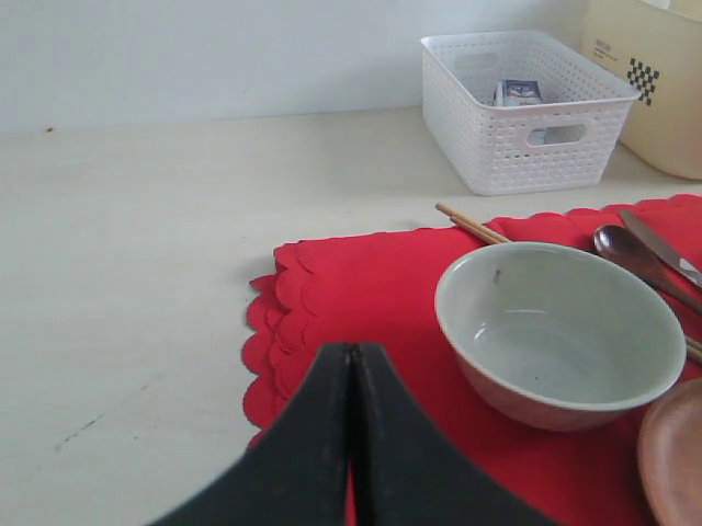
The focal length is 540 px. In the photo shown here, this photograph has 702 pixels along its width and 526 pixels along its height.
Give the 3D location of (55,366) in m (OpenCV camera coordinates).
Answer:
(-0.187, 0.081, 0.347)

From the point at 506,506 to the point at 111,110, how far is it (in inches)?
26.32

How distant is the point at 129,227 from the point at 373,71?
337mm

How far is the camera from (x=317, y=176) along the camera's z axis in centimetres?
53.9

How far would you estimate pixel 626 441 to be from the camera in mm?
293

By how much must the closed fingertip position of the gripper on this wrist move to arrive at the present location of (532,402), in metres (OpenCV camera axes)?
(0.084, 0.045, 0.135)

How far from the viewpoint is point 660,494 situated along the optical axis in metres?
0.258

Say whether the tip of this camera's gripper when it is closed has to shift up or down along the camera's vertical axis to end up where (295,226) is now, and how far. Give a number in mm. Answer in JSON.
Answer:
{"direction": "up", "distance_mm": 43}

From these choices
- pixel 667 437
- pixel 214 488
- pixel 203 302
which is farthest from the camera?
pixel 203 302

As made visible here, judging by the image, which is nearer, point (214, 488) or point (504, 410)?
point (214, 488)

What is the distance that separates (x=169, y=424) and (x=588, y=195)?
404 mm

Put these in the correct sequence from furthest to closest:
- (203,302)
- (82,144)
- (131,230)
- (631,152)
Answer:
1. (82,144)
2. (631,152)
3. (131,230)
4. (203,302)

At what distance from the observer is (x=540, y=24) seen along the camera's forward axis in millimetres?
636

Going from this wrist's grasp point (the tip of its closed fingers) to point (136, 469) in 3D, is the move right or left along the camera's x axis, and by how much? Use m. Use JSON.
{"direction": "left", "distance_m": 0.114}

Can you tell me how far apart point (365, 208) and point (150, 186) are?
0.213 metres

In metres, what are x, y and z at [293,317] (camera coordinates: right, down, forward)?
(-0.038, 0.054, 0.368)

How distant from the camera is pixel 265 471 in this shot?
0.069m

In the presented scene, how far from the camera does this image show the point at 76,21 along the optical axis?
1.883 feet

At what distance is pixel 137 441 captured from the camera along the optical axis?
0.301m

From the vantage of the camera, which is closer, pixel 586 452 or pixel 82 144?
pixel 586 452

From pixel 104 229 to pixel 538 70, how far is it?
49.1 cm

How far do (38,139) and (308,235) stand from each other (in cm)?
37.0

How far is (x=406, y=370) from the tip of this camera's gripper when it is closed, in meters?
0.219

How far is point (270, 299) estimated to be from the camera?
0.388m

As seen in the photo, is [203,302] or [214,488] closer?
[214,488]

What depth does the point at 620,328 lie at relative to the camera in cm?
32.0

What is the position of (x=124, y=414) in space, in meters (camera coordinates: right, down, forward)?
(-0.130, 0.102, 0.316)
